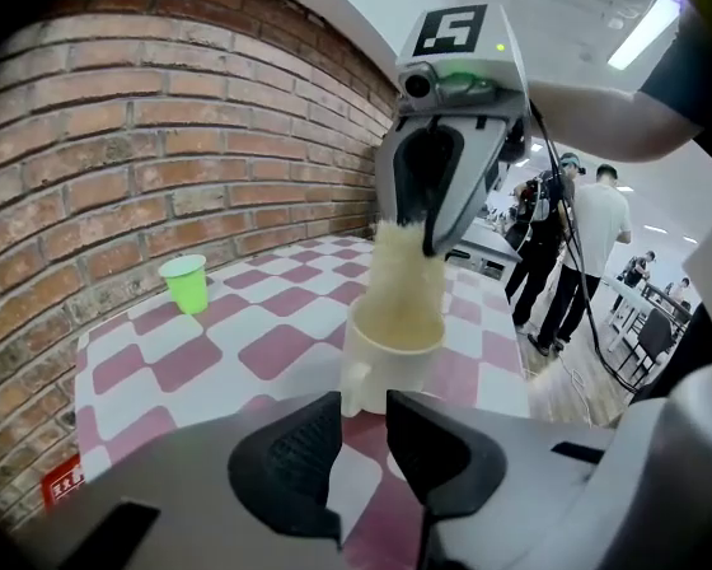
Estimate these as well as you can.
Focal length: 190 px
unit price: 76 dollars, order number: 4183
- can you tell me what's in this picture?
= a gripper holds something pale and bristly at the mouth of a mug on a pink and white checkered table, with a green cup by a brick wall and people in the background.
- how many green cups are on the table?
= just one
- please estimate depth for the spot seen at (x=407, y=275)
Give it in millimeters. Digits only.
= 132
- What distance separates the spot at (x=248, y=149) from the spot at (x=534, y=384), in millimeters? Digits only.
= 2036
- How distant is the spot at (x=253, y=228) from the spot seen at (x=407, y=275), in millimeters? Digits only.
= 464
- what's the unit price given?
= 76 dollars
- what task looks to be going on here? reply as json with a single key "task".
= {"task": "using a gripper to move a pale, bristly item in or out of a mug, maybe to clean it"}
